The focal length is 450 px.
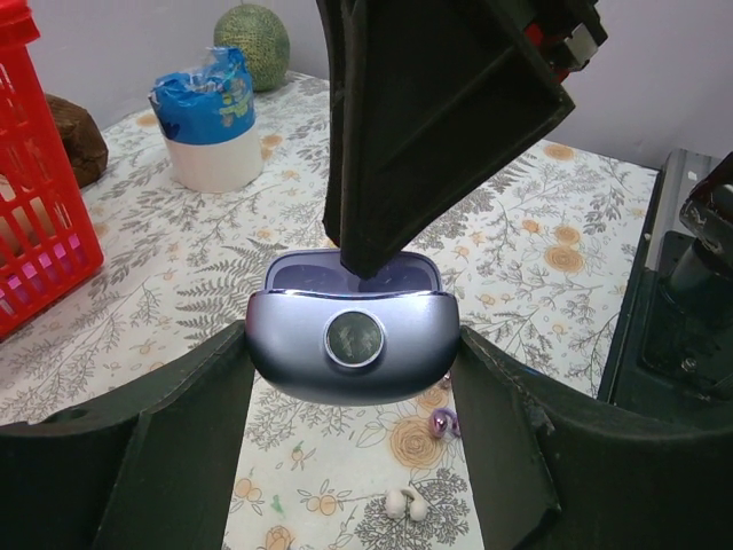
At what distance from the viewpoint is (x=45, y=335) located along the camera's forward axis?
1.320ft

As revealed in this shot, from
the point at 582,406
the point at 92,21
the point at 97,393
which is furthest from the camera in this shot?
the point at 92,21

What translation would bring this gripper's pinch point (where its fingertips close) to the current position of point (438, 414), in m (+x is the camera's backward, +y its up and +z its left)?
(-0.191, -0.084, -0.062)

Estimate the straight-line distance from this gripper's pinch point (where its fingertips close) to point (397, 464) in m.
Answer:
0.212

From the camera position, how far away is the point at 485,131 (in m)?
0.133

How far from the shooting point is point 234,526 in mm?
296

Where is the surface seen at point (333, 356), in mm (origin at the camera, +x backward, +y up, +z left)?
(-118, -20, 6)

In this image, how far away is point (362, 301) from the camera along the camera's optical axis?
0.124 m

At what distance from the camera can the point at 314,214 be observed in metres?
0.518

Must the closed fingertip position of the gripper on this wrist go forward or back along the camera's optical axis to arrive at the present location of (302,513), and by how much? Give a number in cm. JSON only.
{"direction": "forward", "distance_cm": 15.2}

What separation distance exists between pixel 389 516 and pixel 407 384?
0.214m

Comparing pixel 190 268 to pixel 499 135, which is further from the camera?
pixel 190 268

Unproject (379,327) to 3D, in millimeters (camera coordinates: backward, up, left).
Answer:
(-120, -13, -6)

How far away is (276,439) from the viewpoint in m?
0.337

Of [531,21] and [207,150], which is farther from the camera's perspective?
[207,150]

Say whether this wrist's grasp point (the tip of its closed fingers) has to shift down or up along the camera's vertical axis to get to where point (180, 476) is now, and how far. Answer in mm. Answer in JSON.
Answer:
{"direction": "down", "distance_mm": 21}

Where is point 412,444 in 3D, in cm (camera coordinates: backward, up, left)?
(-33.4, -12.3, -4.1)

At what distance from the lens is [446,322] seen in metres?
0.126

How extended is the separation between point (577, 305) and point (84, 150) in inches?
22.67

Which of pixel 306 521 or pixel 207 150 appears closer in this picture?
pixel 306 521

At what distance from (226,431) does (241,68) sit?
47.1cm

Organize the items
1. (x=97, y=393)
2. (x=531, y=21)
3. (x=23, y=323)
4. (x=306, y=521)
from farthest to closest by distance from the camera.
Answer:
1. (x=23, y=323)
2. (x=97, y=393)
3. (x=306, y=521)
4. (x=531, y=21)

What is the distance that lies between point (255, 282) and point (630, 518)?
1.360ft

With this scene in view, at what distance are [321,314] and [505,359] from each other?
0.049 meters

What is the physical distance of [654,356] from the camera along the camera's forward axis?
37.8 cm

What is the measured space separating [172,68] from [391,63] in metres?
0.758

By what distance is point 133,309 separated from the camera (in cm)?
42.2
